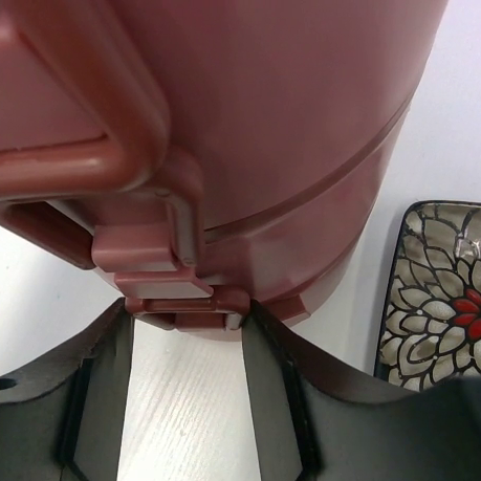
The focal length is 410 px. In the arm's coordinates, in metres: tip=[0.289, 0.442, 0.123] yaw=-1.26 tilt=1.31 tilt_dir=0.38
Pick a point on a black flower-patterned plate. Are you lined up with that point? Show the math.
Black flower-patterned plate: pixel (452, 324)
Where the gripper would land, going straight down: (186, 309)
Gap right in the picture ≈ 0.118 m
Gap up in the picture ≈ 0.010 m, ignoring height (the point only appears below the landing spot because of the viewpoint)
Picture right, in the arm's axes = (cos(yaw), sin(yaw)) = (cos(-1.26), sin(-1.26)) = (0.306, -0.952)
Picture up, in the arm's axes = (-sin(yaw), cos(yaw)) = (0.952, 0.306)
Move = gap right × picture right + gap up × picture up = 0.118 × (0.306, -0.952) + 0.010 × (0.952, 0.306) = (0.046, -0.109) m
Target = tip + move = (0.289, 0.442) + (0.046, -0.109) = (0.335, 0.333) m
Distance to move = √(0.046² + (-0.109)²) = 0.118 m
Lined up (within 0.02 m)? 0.118 ≥ 0.02, so no
